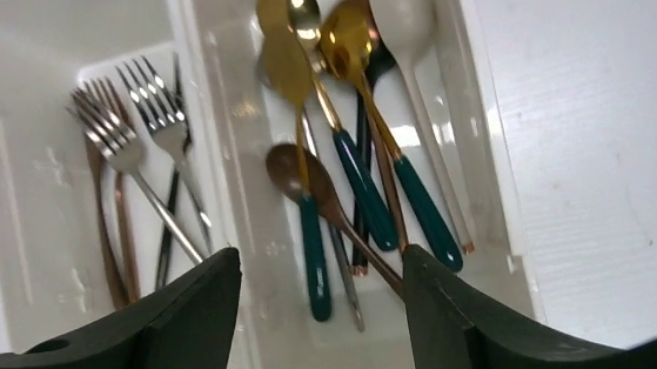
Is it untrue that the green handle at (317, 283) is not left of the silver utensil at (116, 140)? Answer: no
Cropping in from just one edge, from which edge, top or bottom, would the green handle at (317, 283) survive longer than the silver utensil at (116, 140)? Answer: top
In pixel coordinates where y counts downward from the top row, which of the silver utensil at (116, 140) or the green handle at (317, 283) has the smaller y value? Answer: the silver utensil
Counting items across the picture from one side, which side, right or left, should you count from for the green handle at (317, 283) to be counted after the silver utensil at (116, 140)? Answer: left
